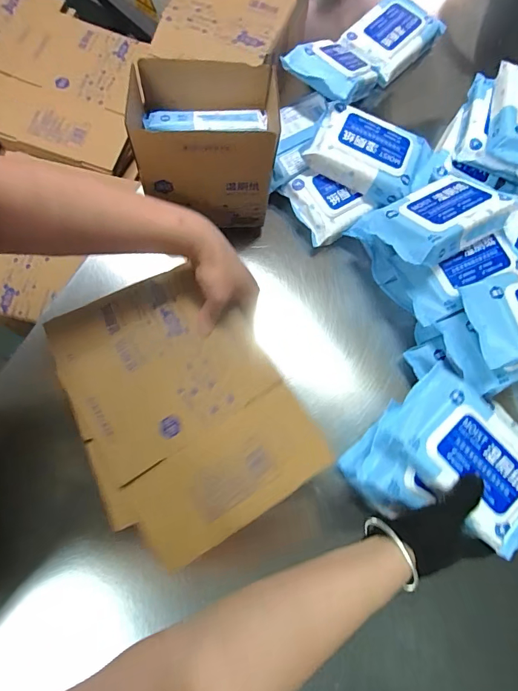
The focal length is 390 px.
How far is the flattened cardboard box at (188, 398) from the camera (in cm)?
44.0
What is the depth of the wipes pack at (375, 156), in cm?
55.3
